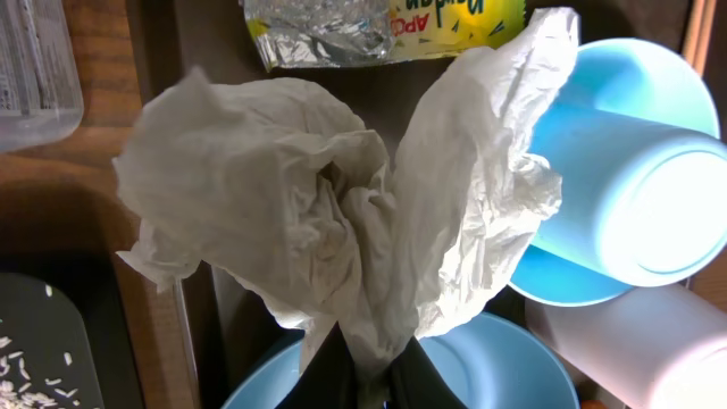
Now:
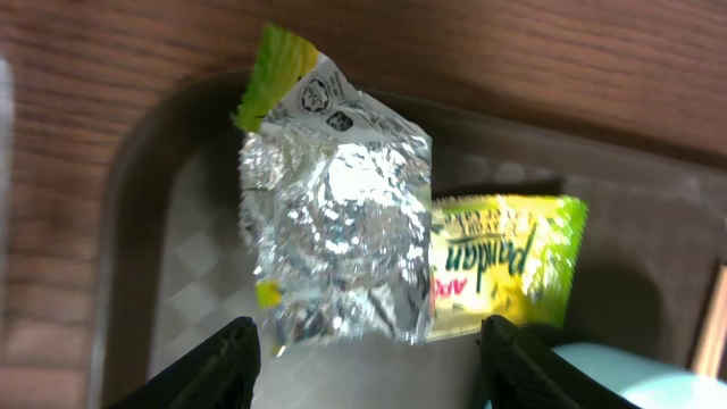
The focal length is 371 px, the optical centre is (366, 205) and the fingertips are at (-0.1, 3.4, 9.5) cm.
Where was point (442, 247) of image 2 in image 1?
out of view
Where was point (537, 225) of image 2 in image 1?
out of view
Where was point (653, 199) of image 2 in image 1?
out of view
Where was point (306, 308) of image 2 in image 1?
[289, 37]
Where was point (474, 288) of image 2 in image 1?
[435, 23]
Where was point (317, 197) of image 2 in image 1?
out of view
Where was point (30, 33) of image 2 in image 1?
out of view
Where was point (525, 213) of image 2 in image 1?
out of view
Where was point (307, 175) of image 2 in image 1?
out of view
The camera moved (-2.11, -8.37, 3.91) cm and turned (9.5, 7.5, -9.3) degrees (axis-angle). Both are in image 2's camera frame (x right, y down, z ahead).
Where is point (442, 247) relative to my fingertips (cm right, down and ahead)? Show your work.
In image 1: out of view, so can't triangulate
Depth by eye ≈ 14.3 cm
Right of the camera = (x - centre x) × depth / focal length = (442 - 366) × 14.3 / 371 = 2.9 cm
Down from the camera = (y - centre y) × depth / focal length = (247 - 205) × 14.3 / 371 = 1.6 cm
From the fingertips = (right, down, depth) - fingertips = (2.9, 1.6, 14.3) - (-0.1, 3.4, 9.5) = (3.0, -1.8, 4.8) cm
Between the fingers? no
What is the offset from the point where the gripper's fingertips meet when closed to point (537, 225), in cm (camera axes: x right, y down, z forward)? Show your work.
In image 1: out of view, so can't triangulate
Depth by eye ≈ 15.5 cm
Right of the camera = (x - centre x) × depth / focal length = (537 - 366) × 15.5 / 371 = 7.1 cm
Down from the camera = (y - centre y) × depth / focal length = (225 - 205) × 15.5 / 371 = 0.8 cm
From the fingertips = (right, down, depth) - fingertips = (7.1, 0.8, 15.5) - (-0.1, 3.4, 9.5) = (7.2, -2.6, 6.0) cm
Between the fingers? no
